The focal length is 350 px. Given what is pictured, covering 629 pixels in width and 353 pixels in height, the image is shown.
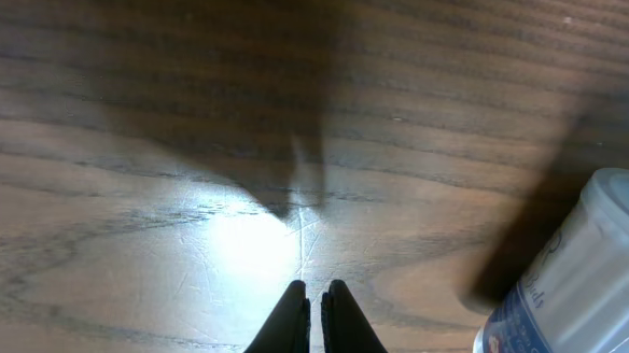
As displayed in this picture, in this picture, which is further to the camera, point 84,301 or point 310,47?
point 84,301

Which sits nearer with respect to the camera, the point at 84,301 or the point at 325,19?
the point at 325,19

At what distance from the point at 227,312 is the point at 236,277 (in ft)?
0.061

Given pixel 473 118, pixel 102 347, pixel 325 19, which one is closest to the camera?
pixel 325 19

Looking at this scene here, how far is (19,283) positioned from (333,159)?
0.100 m

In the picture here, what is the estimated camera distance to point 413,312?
0.485 feet

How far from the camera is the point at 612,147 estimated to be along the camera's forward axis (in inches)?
4.65

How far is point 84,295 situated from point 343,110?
9.9cm

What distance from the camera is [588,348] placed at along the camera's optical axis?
0.356ft

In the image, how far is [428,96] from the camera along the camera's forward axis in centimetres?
9.5

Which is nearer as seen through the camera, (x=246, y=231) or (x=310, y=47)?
(x=310, y=47)

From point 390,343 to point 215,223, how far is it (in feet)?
0.338

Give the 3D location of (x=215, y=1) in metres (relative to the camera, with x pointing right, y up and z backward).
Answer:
(-0.021, 0.037, -0.074)

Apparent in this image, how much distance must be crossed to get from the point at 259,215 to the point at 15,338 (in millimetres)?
92

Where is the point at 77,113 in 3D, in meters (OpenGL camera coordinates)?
(-0.055, 0.015, -0.081)

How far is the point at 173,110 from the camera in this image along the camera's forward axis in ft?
0.276

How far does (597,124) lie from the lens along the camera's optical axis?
111 mm

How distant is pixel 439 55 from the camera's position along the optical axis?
89mm

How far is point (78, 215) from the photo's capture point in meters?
0.095

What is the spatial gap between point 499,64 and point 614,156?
0.215ft

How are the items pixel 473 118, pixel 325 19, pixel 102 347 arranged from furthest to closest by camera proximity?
pixel 102 347 → pixel 473 118 → pixel 325 19

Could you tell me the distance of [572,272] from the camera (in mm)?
113

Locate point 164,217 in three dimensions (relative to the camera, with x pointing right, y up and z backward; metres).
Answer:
(-0.043, -0.012, -0.100)
